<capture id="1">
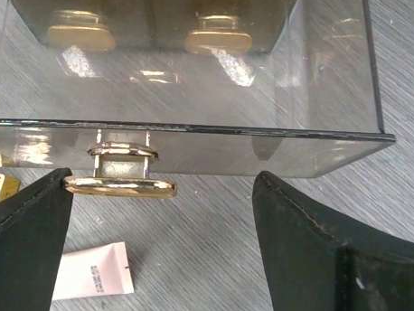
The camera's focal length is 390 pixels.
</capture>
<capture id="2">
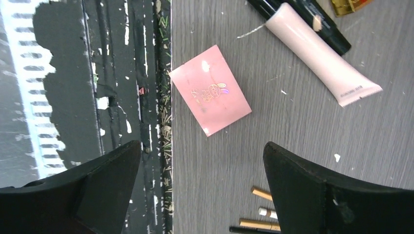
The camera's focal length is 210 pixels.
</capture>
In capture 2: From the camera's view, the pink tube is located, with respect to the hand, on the right.
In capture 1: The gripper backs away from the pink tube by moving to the right.
